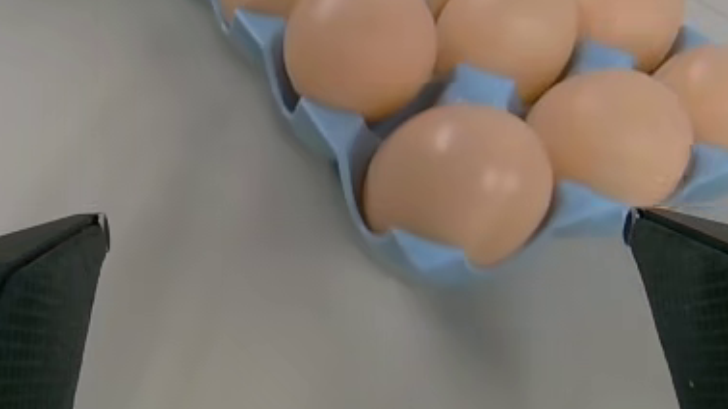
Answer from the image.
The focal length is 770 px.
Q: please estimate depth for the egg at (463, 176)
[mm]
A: Around 176 mm.
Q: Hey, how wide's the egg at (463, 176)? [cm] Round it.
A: Around 4 cm.
